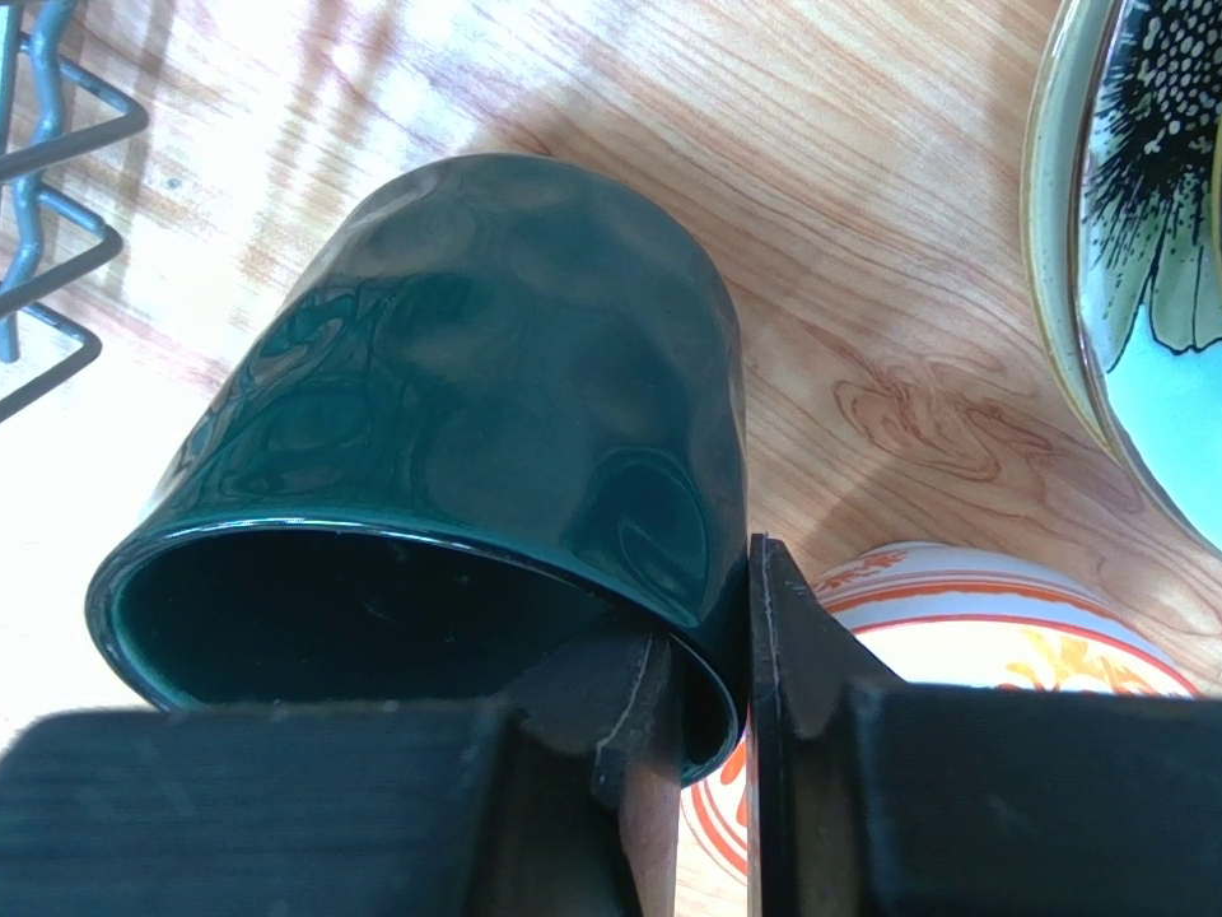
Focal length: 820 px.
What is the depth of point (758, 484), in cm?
20.6
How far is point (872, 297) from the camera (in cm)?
17.6
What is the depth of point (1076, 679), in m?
0.156
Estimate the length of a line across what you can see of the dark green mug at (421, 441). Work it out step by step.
Physical size ≈ 7.3 cm
Endpoints: (207, 412), (745, 487)
Size in pixels = √((745 - 207)² + (487 - 412)²) = 543 px
